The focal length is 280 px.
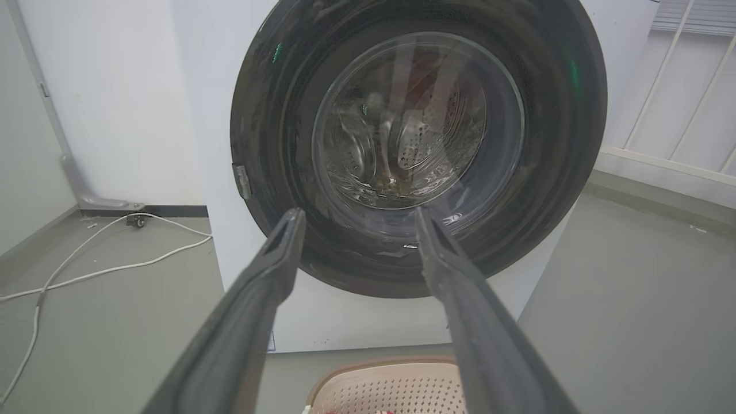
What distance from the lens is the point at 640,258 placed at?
1040 mm

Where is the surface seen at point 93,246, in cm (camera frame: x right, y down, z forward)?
(-96.9, 17.6, 96.1)

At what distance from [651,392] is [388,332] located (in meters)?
0.625

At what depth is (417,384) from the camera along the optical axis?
523 millimetres

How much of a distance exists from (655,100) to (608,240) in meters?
0.956

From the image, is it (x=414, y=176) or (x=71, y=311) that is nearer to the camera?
(x=414, y=176)

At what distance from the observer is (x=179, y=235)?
1.048 m

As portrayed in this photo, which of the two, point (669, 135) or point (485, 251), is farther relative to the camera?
point (669, 135)

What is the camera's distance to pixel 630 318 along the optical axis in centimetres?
79.1

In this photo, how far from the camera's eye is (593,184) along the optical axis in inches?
61.37

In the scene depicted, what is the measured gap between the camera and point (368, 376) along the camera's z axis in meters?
0.506

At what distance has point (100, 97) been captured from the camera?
2.912 ft

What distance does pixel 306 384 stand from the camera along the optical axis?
60.3cm

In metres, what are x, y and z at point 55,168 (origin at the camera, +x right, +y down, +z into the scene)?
(-1.084, -0.100, 0.928)

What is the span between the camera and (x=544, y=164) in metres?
0.419

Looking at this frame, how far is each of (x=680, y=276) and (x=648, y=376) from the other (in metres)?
0.572

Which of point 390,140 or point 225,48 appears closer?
point 225,48

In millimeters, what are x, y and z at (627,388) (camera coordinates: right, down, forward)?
(603, 444, 611)

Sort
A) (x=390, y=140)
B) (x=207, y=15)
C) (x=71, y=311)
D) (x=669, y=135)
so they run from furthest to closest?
(x=669, y=135), (x=71, y=311), (x=390, y=140), (x=207, y=15)

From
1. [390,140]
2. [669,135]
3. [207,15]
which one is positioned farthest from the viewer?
[669,135]

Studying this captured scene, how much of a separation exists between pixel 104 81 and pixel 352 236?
39.41 inches

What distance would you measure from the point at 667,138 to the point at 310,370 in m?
2.136

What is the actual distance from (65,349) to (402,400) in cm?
79.7
